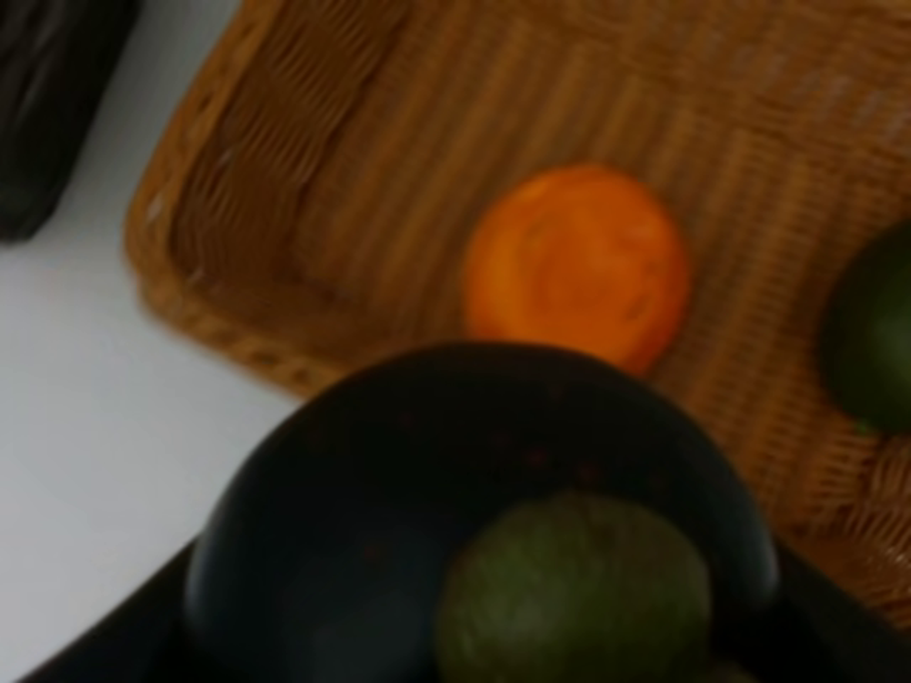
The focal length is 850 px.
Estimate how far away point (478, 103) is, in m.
0.356
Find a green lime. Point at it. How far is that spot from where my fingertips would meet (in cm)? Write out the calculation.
Where the fingertips would meet: at (486, 566), depth: about 12.0 cm
Green lime: at (867, 333), depth: about 28.9 cm
Ahead = object depth - fingertip depth = 28.9 - 12.0 = 16.9 cm
Right of the fingertips: about 13.4 cm
Down from the fingertips: about -3.5 cm
Distance = sqrt(ahead^2 + right^2 + down^2) = sqrt(16.9^2 + 13.4^2 + (-3.5)^2) = 21.8 cm
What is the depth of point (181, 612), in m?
0.092
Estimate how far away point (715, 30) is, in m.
0.326
